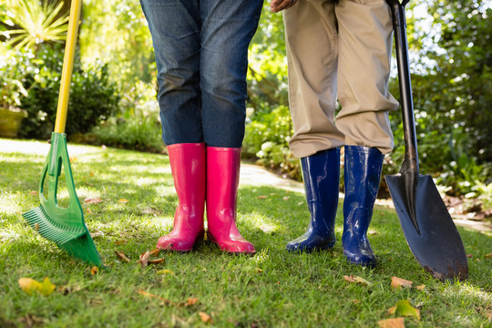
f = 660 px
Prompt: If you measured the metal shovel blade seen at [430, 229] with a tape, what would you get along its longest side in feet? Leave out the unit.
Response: 1.1

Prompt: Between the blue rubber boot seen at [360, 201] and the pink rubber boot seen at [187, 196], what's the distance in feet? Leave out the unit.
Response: 1.6

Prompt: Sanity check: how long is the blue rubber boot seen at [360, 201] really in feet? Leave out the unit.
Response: 1.1

